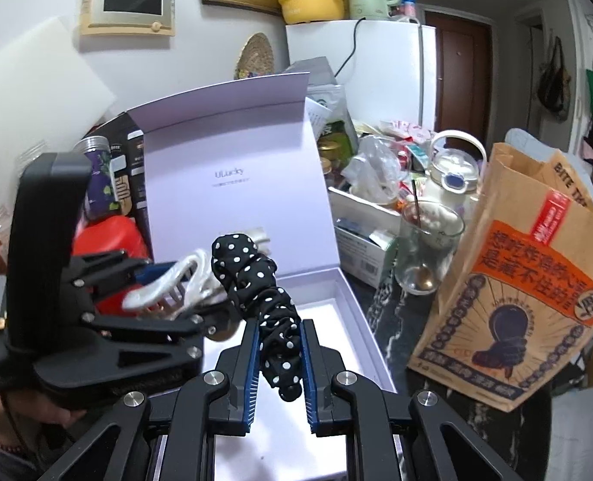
Depth reading at the surface at (302,114) in m? Leave out the unit.
Answer: 0.321
Find the depth of the surface at (485,355). I need it in m. Leave out the unit.
Answer: 0.182
How far from the camera would you say the surface at (414,306) is in m? Leave out the unit.
Answer: 0.329
how far the surface at (485,355) from the surface at (264,407)
I need it in m. Leave out the unit.
Answer: 0.226
What's the difference between how far the surface at (464,185) is and how far the surface at (295,324) is from the camera in m? Leave out the unit.
Answer: 0.209
